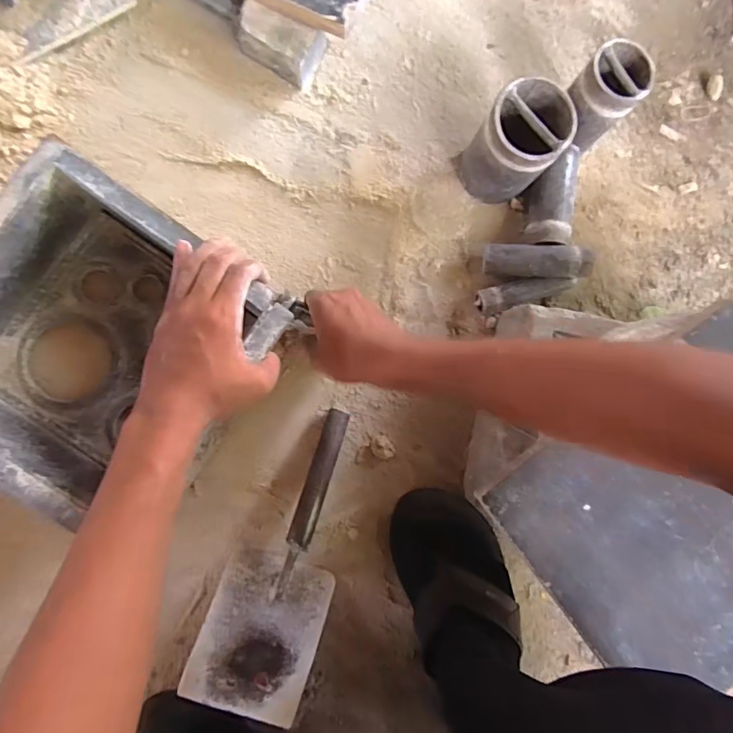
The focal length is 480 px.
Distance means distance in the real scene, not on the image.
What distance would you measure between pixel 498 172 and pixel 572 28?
0.25 m

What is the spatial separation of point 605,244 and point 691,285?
11.0 centimetres

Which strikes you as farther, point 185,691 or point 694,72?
point 694,72

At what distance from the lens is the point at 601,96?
43.4cm

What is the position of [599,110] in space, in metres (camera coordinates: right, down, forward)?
(0.216, -0.238, 0.442)

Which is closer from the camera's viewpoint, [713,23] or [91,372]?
[91,372]

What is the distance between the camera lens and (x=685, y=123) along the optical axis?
550mm

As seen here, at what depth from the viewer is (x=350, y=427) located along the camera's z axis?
1.648ft

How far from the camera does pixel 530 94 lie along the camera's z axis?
43.4cm

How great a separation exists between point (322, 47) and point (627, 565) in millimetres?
566

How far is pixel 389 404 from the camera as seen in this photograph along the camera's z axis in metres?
0.51

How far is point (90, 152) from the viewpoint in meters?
0.47

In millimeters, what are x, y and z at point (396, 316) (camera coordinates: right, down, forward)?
(32, -54, 513)

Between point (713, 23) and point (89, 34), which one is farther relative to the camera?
point (713, 23)

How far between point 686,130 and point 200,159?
0.55 metres

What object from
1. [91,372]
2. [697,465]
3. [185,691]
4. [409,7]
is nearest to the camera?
[697,465]

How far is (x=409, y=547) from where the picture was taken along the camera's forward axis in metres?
0.47

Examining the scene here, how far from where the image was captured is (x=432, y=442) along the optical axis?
0.51m

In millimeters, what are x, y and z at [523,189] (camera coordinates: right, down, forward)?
(165, -186, 500)

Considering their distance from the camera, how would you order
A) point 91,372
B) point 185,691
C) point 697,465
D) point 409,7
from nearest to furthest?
point 697,465 → point 185,691 → point 91,372 → point 409,7

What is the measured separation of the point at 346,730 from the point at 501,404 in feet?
1.35

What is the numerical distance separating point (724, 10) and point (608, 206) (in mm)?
283

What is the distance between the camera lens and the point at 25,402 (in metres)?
0.45
